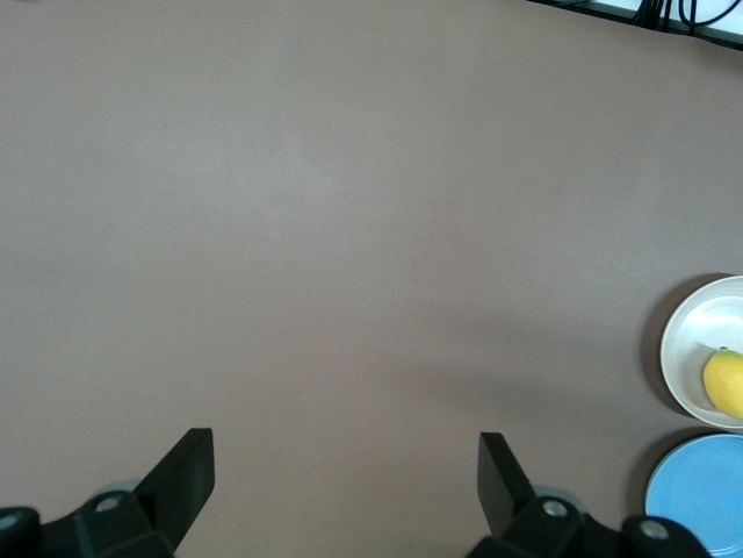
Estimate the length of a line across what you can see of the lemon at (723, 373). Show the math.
Physical span ~ 8.0 cm
Edges: (723, 348), (723, 412)
Span in the image = 412 - 348 = 64 px
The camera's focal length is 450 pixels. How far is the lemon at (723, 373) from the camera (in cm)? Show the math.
Depth = focal length * physical span / span in the image = 450 * 8.0 / 64 = 56.2 cm
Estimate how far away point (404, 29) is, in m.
0.575
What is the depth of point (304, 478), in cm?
62.6
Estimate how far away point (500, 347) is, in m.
0.605
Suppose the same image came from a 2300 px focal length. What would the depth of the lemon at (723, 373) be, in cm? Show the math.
Depth = focal length * physical span / span in the image = 2300 * 8.0 / 64 = 287.5 cm
